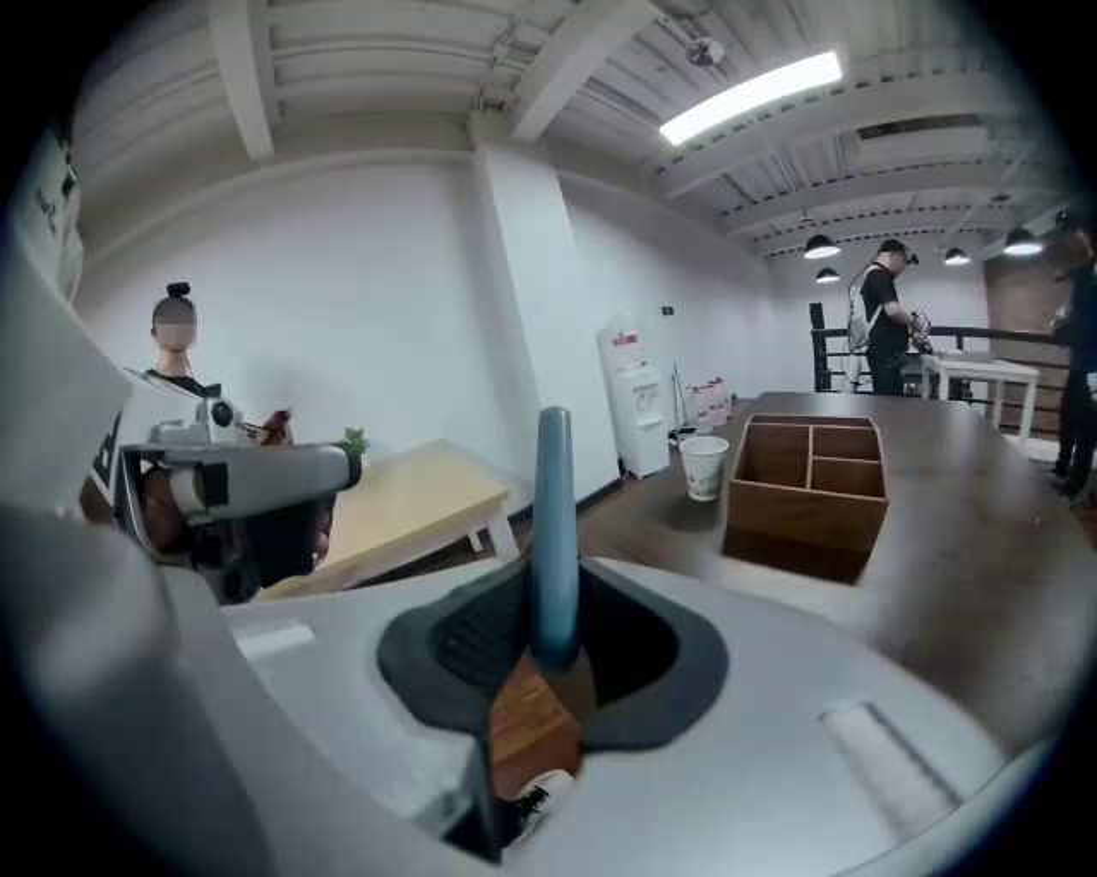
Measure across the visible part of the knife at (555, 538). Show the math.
Physical size ≈ 1.8 cm
Opposite edges: (532, 538), (576, 538)
Size in pixels = 576 - 532 = 44 px
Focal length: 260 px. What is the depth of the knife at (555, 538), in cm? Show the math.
Distance = focal length · physical size / size in pixels = 260 · 1.8 / 44 = 10.6 cm
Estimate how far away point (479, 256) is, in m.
1.337
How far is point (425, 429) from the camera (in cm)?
132.9
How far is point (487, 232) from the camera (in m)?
1.277
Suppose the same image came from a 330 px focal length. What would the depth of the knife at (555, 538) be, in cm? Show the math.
Distance = focal length · physical size / size in pixels = 330 · 1.8 / 44 = 13.5 cm
